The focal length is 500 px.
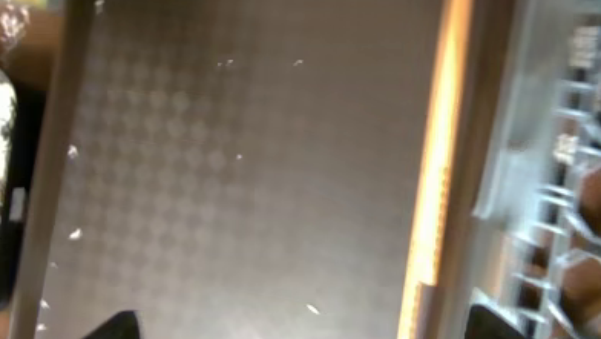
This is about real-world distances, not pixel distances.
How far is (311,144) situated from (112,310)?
186 mm

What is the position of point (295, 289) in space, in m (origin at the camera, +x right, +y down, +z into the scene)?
(-0.004, 0.078, 0.326)

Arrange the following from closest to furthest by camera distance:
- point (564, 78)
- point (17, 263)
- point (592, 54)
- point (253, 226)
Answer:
point (564, 78) → point (592, 54) → point (253, 226) → point (17, 263)

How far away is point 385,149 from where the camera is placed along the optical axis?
12.40 inches

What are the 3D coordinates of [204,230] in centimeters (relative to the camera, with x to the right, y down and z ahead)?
(-6.6, 4.2, 34.1)

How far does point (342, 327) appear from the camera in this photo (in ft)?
1.05

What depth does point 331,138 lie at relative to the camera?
12.71 inches

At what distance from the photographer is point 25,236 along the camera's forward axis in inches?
13.97

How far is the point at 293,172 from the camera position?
328 mm

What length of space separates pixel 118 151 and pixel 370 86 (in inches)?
7.23

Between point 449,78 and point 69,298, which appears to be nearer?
point 449,78

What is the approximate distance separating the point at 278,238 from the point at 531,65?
182mm

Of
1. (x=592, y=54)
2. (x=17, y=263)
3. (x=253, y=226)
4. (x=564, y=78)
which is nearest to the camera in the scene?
(x=564, y=78)

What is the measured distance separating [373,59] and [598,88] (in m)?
0.13

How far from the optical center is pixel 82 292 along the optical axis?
0.36 metres

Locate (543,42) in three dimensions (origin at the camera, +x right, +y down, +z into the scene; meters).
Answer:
(0.120, -0.063, 0.244)

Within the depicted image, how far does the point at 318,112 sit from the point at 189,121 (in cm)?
9.1

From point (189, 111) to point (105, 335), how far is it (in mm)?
279

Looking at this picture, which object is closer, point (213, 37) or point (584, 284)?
point (584, 284)

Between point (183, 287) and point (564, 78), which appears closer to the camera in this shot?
point (564, 78)

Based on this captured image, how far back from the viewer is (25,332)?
0.37 meters

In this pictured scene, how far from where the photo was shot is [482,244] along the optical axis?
277 millimetres

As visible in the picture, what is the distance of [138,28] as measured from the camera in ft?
1.17
